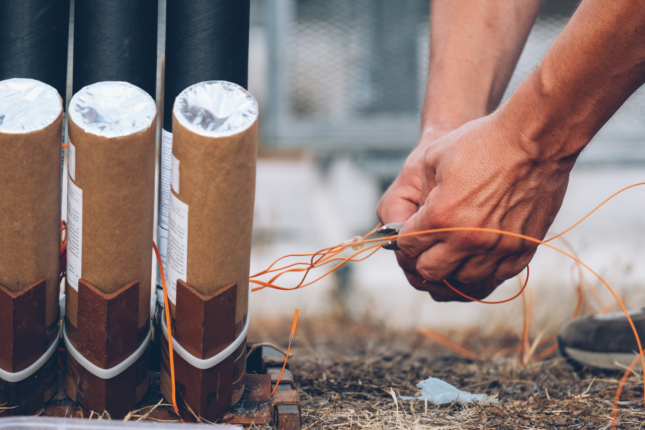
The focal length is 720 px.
What length does the cardboard firework tube at pixel (210, 225) have, in centimeters? Tell me briefly.
Answer: 20.1 cm.
Give the true size of the silver foil cap at pixel (112, 109) along its longest axis. [centimeters] Answer in a sentence.
Answer: It's about 5.1 cm long.
need width of the cardboard firework tube at pixel (210, 225)
[centimeters] Tell me briefly.
Answer: Best guess: 4.9 cm.
